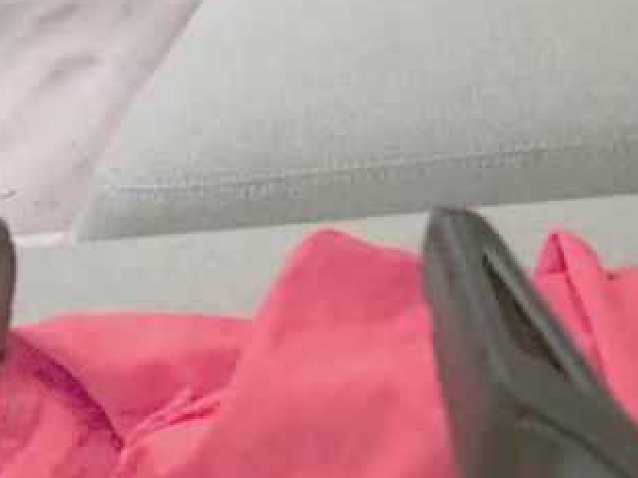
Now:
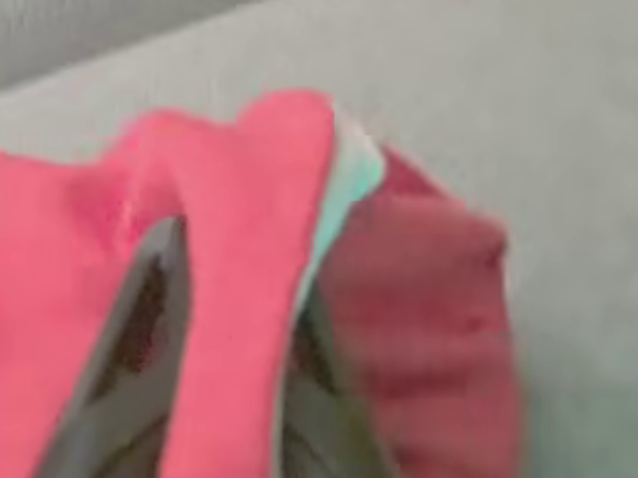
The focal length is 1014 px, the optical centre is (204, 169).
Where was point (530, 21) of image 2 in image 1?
out of view
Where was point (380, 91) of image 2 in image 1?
out of view
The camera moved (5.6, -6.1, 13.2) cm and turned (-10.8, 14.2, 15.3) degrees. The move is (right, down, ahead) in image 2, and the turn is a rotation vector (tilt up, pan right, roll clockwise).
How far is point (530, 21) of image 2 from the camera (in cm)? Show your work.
In image 1: out of view, so can't triangulate
Estimated depth ~ 25.2 cm
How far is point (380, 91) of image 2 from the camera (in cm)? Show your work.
In image 1: out of view, so can't triangulate
Estimated depth ~ 24.7 cm
